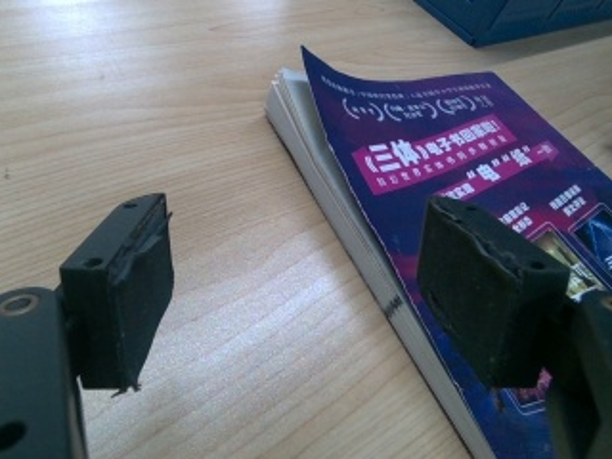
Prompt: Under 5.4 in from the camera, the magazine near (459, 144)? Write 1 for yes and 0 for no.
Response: 0

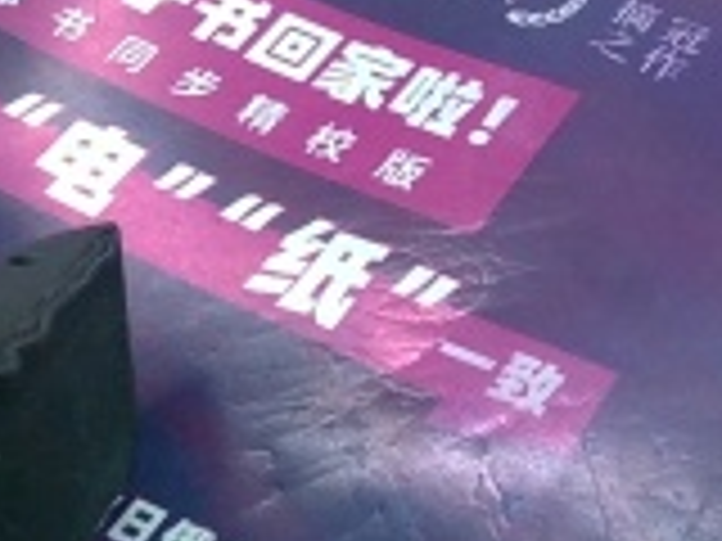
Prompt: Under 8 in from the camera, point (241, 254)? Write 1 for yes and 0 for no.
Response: 1

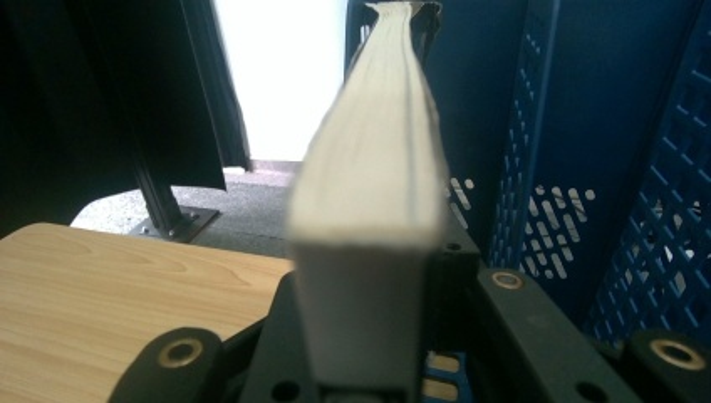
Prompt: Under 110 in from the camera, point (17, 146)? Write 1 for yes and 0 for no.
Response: 1

